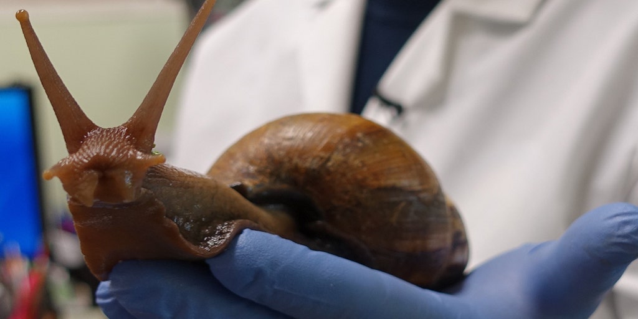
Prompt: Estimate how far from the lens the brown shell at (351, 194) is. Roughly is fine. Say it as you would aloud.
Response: Twelve inches.

